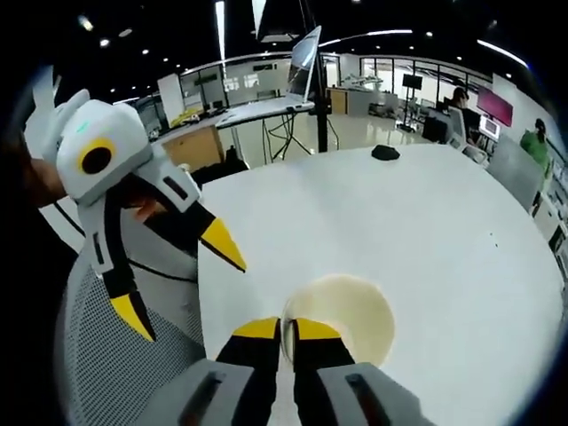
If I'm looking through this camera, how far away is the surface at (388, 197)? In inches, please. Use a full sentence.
Measured from the camera, the surface at (388, 197) is 14.2 inches away.
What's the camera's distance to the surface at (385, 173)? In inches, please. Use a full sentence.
Relative to the camera, the surface at (385, 173) sits at a depth of 17.0 inches.
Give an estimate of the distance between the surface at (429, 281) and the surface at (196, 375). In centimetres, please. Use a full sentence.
In the real scene, the surface at (429, 281) and the surface at (196, 375) are separated by 30.6 centimetres, point to point.
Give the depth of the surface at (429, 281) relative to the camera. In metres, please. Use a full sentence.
The surface at (429, 281) appears at a camera distance of 0.214 metres.
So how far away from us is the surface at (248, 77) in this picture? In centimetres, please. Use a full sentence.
Relative to the camera, the surface at (248, 77) sits at a depth of 414.7 centimetres.
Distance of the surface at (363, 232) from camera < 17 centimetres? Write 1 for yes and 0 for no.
0
